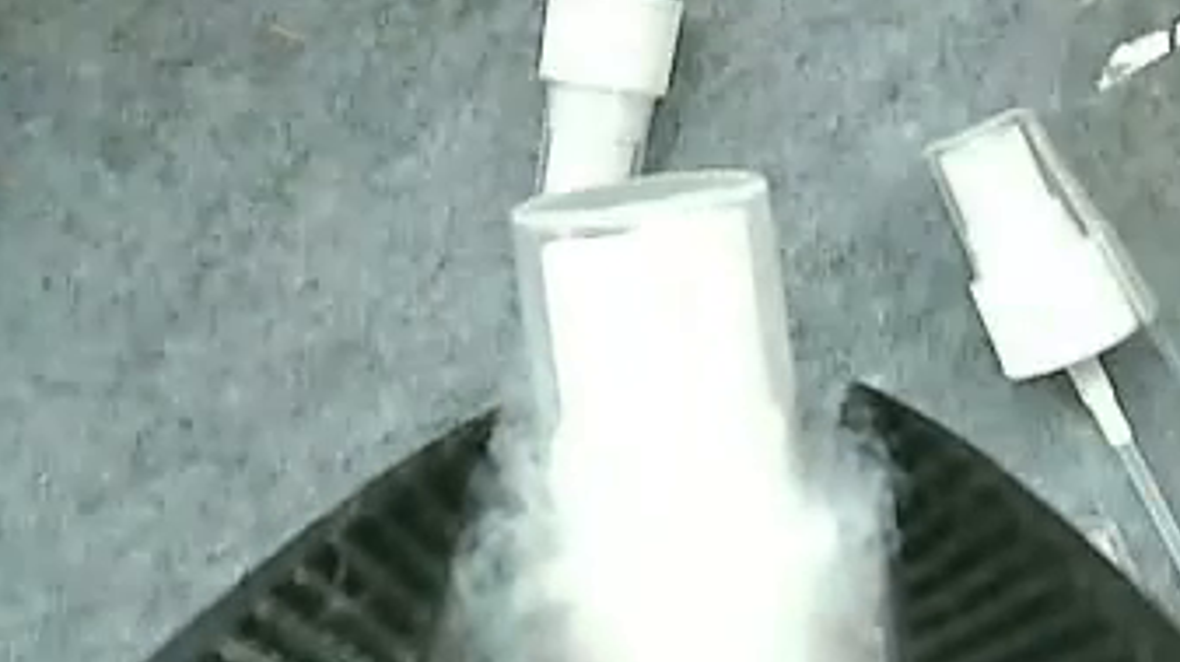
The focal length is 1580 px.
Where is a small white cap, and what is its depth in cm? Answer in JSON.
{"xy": [1048, 292], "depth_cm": 25.2}
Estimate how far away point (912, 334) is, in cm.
27.2
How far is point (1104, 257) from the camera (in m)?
0.258
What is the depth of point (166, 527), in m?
0.292
